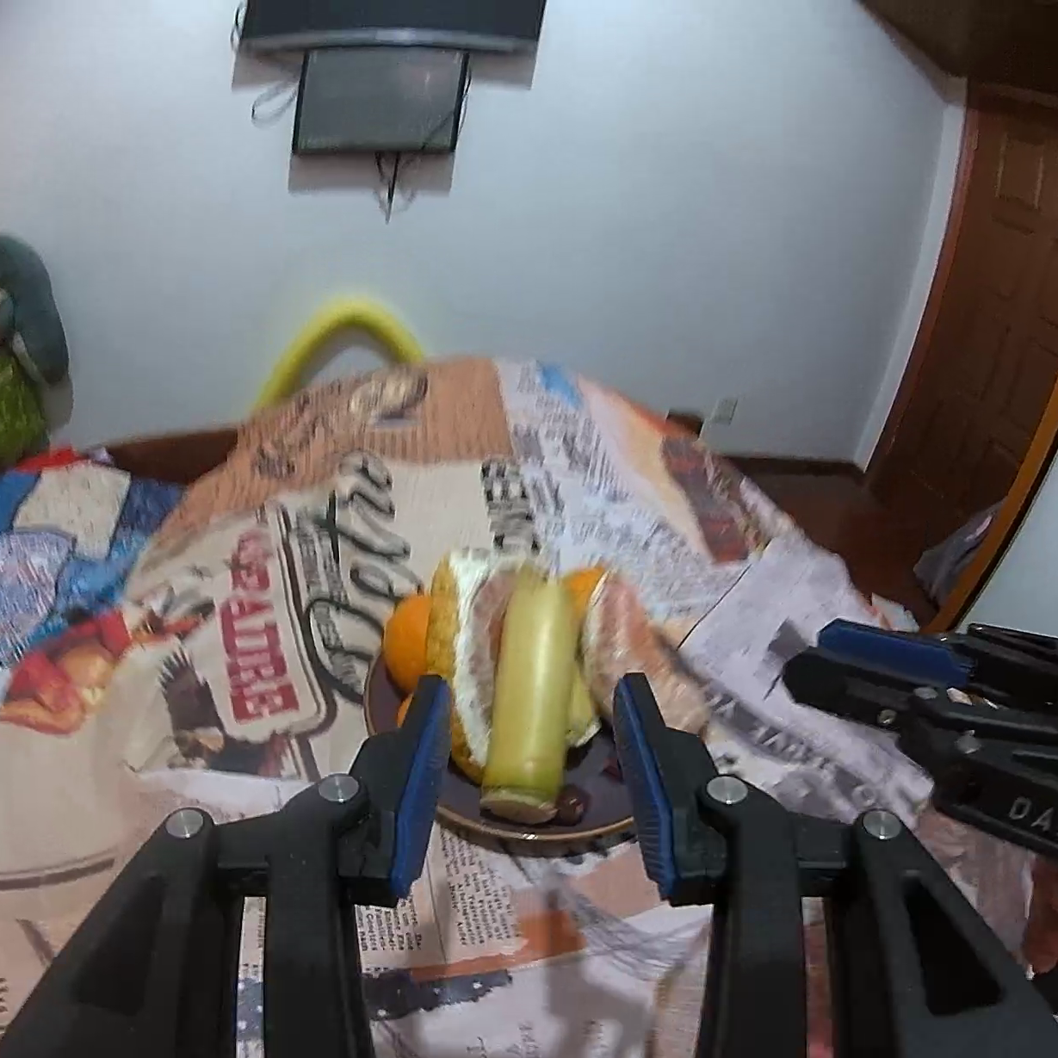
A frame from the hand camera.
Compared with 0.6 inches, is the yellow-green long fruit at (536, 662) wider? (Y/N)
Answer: Y
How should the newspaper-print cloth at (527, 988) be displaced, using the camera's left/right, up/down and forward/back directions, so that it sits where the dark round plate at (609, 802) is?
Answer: right 1.6 inches / up 2.4 inches / forward 2.9 inches
